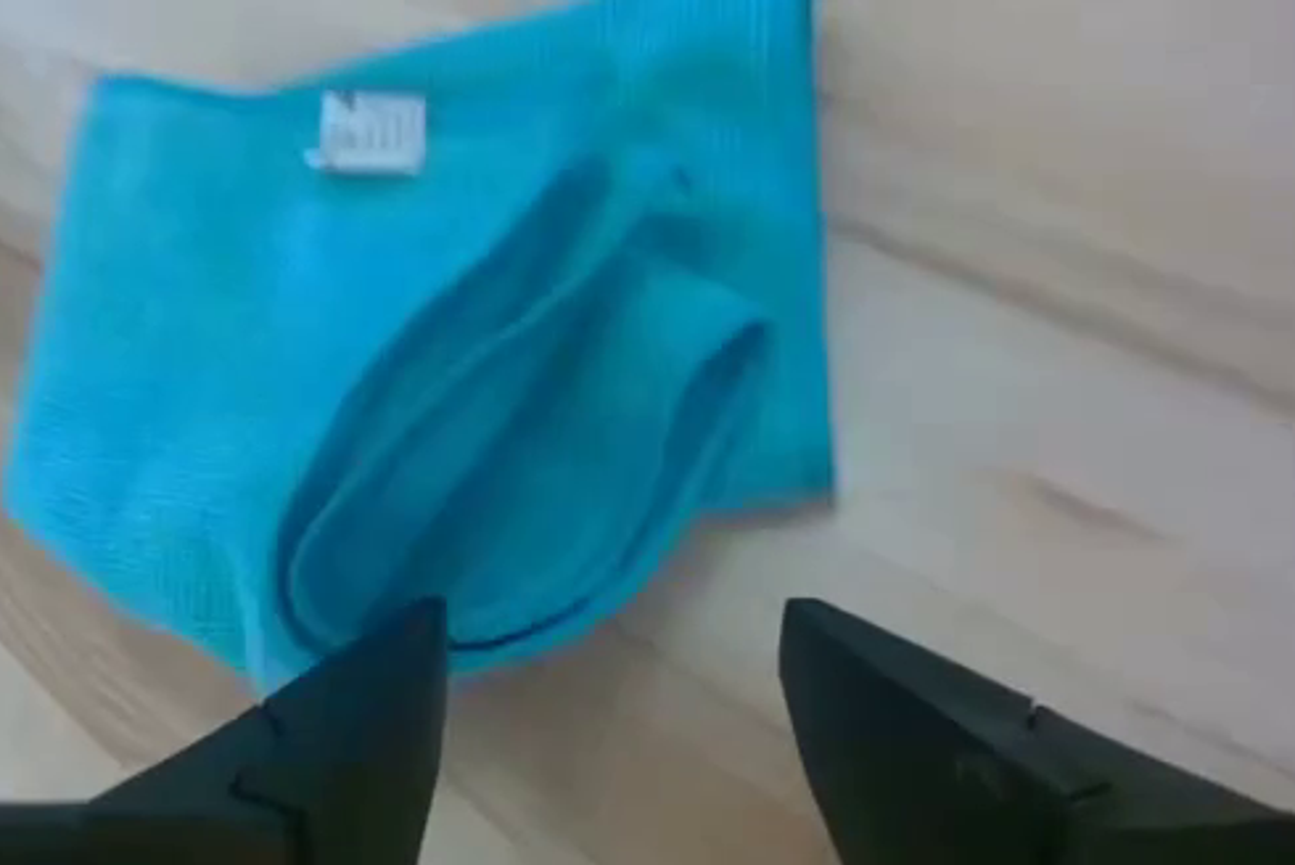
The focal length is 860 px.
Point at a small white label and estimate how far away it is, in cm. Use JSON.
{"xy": [368, 120], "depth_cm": 15.9}
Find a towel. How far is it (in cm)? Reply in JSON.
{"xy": [410, 384], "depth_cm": 13.6}
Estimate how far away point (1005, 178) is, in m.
0.143
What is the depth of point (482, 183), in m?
0.151
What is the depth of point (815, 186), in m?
0.147
